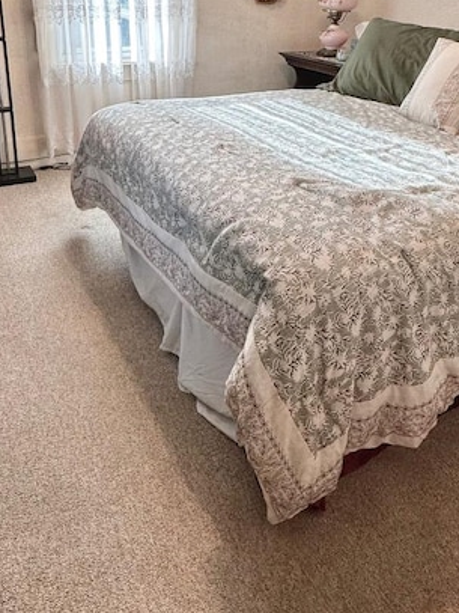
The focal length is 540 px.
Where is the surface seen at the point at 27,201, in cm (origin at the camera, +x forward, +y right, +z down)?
(300, -116, -62)

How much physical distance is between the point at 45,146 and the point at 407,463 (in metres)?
2.81

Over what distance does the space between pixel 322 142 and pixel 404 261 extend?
867 mm

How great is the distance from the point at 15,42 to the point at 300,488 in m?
2.93

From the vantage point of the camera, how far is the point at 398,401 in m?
1.44

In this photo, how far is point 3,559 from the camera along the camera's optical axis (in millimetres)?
1415

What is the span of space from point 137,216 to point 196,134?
1.23 feet

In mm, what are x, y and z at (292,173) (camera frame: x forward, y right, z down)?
(1686, 202, -434)

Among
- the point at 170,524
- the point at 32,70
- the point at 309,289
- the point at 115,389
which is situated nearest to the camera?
the point at 309,289

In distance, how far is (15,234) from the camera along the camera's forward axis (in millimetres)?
2668

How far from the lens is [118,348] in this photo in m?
2.04

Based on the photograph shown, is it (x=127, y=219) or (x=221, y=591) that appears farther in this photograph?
(x=127, y=219)

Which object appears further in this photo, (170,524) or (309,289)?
(170,524)

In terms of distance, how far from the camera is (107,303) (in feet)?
7.37

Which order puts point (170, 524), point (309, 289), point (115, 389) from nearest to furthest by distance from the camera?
point (309, 289) < point (170, 524) < point (115, 389)

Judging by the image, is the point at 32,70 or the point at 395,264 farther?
the point at 32,70

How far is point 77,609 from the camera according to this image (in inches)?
53.0

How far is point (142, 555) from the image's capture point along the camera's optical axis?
1.45m

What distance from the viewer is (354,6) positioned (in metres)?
3.62

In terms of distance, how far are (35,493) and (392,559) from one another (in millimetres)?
902

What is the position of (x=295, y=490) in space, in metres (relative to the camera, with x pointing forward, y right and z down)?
(1.36, 0.14, 0.38)

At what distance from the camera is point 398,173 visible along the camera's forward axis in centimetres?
180

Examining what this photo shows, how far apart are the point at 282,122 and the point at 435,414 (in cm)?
131
